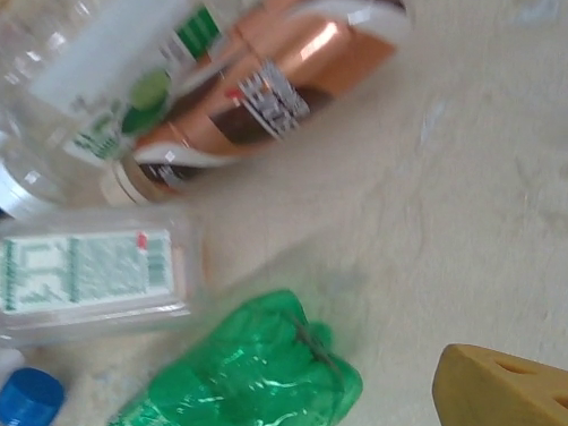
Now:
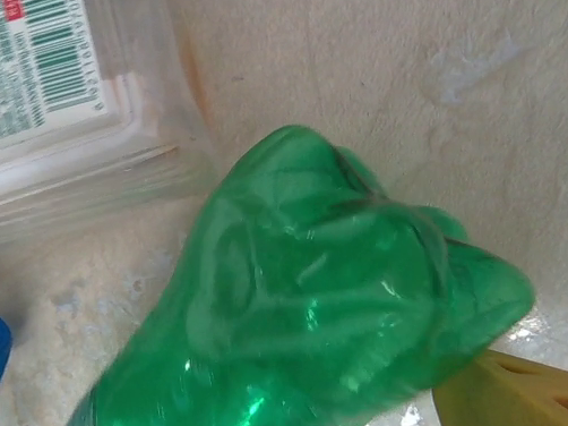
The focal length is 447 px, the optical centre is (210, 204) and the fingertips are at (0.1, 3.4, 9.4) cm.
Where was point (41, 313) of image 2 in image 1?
[83, 383]
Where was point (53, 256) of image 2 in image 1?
[100, 347]
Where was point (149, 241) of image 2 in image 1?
[163, 347]
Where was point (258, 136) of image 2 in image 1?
[235, 298]
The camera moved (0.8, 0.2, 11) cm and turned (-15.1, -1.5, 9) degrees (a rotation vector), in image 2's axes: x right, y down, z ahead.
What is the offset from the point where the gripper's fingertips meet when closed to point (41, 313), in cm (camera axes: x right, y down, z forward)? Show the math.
Match in image 1: (83, 383)
Lens distortion: small
With the camera's turn undone = (83, 383) rotated by (15.1, 1.5, -9) degrees = (122, 271)
Parallax in x = 122 - 41 = 81 px
Pixels from centre = 122 - 210 = -88 px
Depth = (focal length * move right - pixels from centre * move ahead) / parallax = (447 * 0.8 - (-88) * 11) / 81 = (357.6 - (-968)) / 81 = 1325.6 / 81 = 16.4 cm
Right of the camera = (x - centre x) * depth / focal length = (41 - 210) * 16.4 / 447 = -6.2 cm
Down from the camera = (y - centre y) * depth / focal length = (313 - 204) * 16.4 / 447 = 4.0 cm
Offset = (right, down, depth) - fingertips = (-6.2, 4.0, 16.4) - (0.1, 3.4, 9.4) = (-6.3, 0.6, 7.0) cm
Would the fingertips close on that exact spot? no
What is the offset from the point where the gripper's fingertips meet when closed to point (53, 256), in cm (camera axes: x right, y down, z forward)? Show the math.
Match in image 1: (100, 347)
Lens distortion: small
With the camera's turn undone = (100, 347) rotated by (15.1, 1.5, -9) degrees = (131, 238)
Parallax in x = 131 - 53 = 78 px
Pixels from centre = 131 - 210 = -79 px
Depth = (focal length * move right - pixels from centre * move ahead) / parallax = (447 * 0.8 - (-79) * 11) / 78 = (357.6 - (-869)) / 78 = 1226.6 / 78 = 15.7 cm
Right of the camera = (x - centre x) * depth / focal length = (53 - 210) * 15.7 / 447 = -5.5 cm
Down from the camera = (y - centre y) * depth / focal length = (256 - 204) * 15.7 / 447 = 1.8 cm
Offset = (right, down, depth) - fingertips = (-5.5, 1.8, 15.7) - (0.1, 3.4, 9.4) = (-5.6, -1.6, 6.3) cm
Would the fingertips close on that exact spot? no
